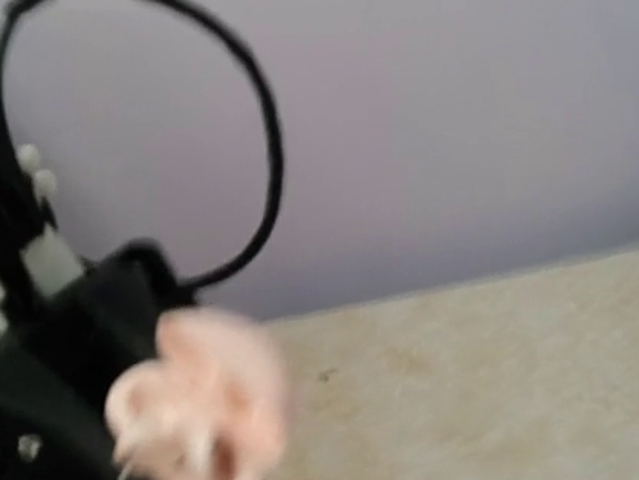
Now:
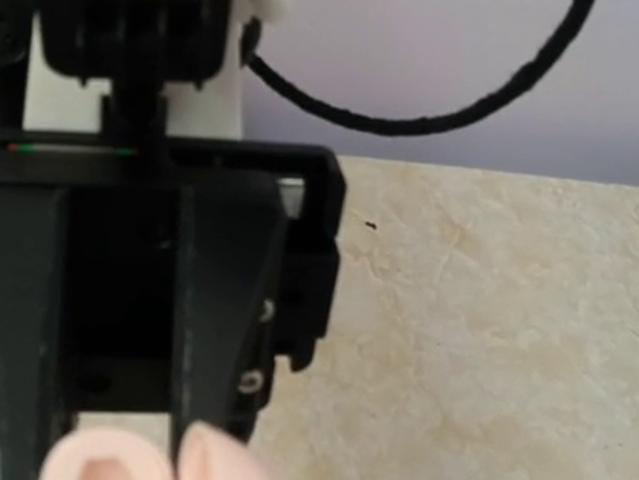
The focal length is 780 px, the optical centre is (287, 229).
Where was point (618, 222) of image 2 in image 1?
[553, 305]
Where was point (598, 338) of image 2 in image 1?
[560, 416]
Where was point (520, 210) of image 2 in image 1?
[459, 323]
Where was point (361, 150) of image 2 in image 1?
[303, 312]
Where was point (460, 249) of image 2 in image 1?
[411, 376]
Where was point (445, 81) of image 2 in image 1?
[358, 229]
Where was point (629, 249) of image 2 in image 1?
[569, 326]
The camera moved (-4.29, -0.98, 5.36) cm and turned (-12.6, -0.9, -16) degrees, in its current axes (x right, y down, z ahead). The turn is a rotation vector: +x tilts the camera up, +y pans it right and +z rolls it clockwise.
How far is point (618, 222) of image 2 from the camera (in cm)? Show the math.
Same point in image 1: (553, 305)
Lens distortion: too large to triangulate
Depth ~ 71.0 cm
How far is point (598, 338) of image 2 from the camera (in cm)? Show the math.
Same point in image 1: (560, 416)
Lens distortion: too large to triangulate
Depth ~ 60.5 cm
